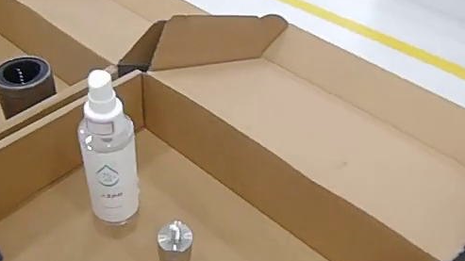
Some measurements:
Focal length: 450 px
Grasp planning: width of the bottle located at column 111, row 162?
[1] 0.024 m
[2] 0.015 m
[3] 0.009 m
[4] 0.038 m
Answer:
4
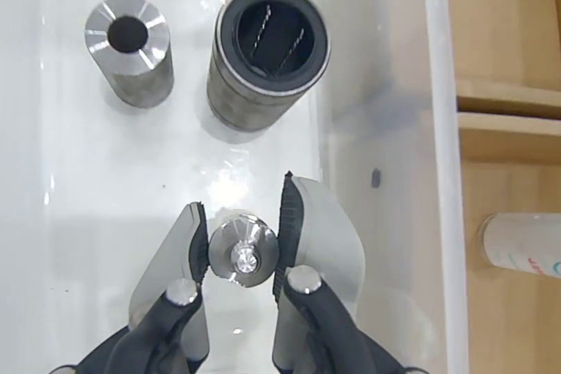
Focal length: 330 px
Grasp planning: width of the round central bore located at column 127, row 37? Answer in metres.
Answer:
0.019 m
